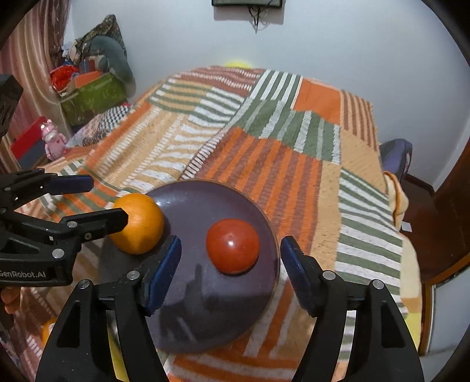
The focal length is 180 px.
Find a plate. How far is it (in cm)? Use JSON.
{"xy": [203, 203], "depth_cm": 21.0}
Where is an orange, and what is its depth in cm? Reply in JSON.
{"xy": [138, 223], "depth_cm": 15.6}
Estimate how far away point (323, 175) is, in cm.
25.2
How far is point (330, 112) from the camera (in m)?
0.336
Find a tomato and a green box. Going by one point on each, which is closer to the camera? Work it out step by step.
Tomato: pixel (232, 247), depth ≈ 14.3 cm
Green box: pixel (94, 94), depth ≈ 90.2 cm
Compare the depths: 14.3 < 90.2
Answer: tomato
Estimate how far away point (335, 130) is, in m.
0.312
